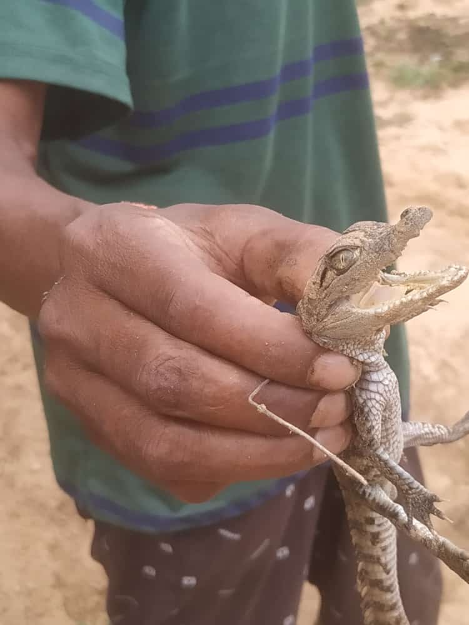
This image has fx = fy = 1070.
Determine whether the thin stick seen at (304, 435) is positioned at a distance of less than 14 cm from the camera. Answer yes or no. no
